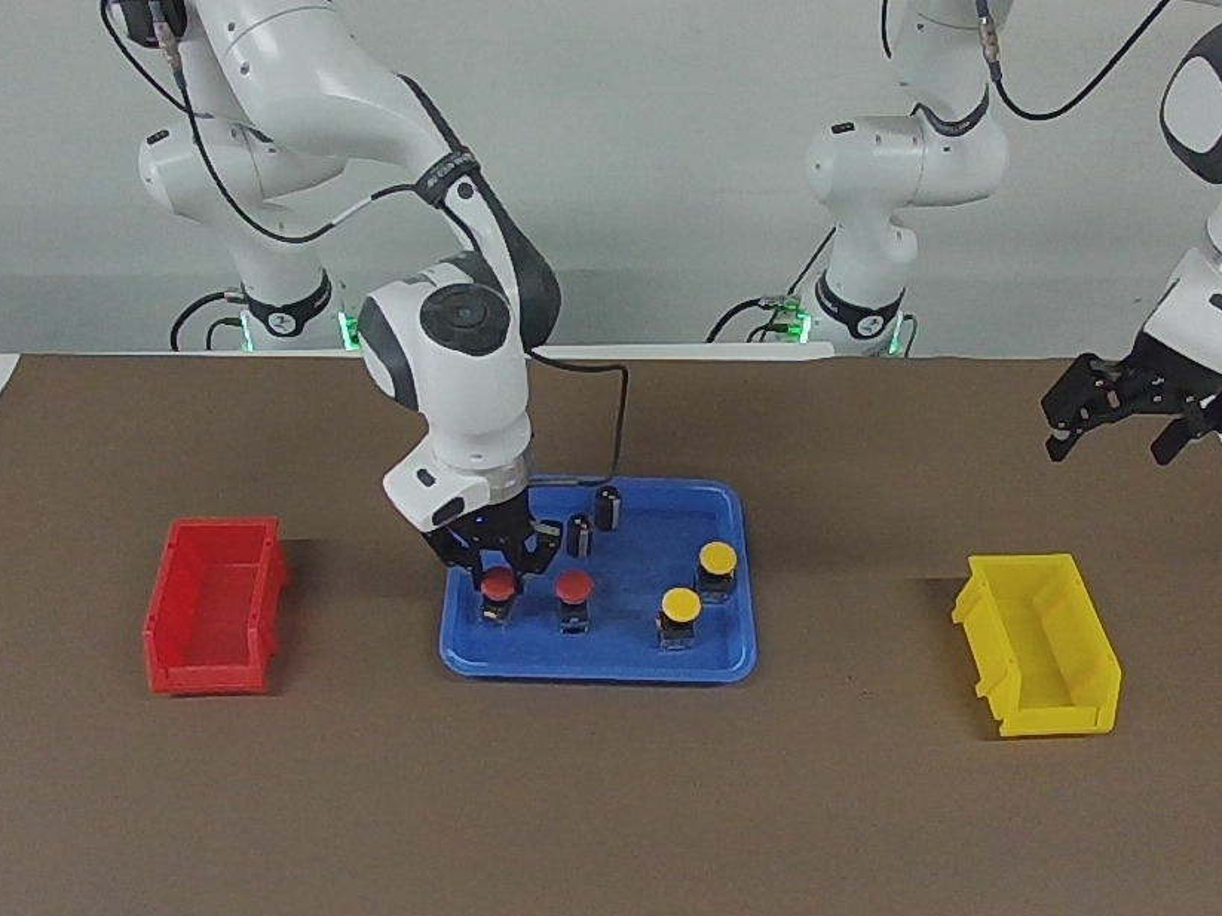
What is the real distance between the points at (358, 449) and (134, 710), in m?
0.399
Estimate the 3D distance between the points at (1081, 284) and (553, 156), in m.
1.175
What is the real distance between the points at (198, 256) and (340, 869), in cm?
142.0
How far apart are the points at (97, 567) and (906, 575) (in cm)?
92.1
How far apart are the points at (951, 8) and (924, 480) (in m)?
0.519
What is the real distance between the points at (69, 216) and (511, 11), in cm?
93.6
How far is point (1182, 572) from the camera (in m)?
1.061
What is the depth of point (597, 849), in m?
0.864
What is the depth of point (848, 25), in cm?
150.2
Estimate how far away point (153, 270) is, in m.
1.850
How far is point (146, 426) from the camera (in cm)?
115.9
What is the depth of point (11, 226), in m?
1.754
